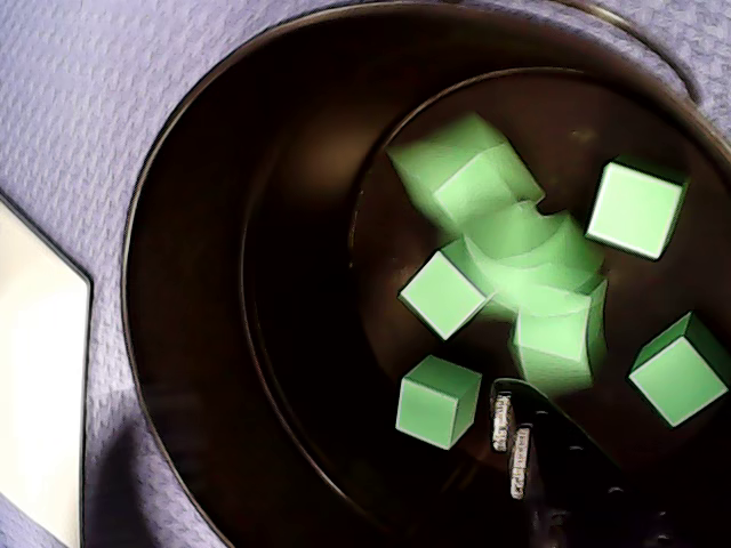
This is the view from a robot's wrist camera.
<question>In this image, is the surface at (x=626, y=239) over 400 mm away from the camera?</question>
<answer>nope</answer>
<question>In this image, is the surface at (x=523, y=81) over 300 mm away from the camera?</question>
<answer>nope</answer>
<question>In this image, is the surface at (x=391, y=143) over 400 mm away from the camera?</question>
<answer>nope</answer>
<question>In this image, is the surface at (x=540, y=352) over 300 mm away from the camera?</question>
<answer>nope</answer>
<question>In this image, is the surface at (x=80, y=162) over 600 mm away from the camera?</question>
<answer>nope</answer>
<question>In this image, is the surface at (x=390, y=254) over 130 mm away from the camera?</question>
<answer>yep</answer>
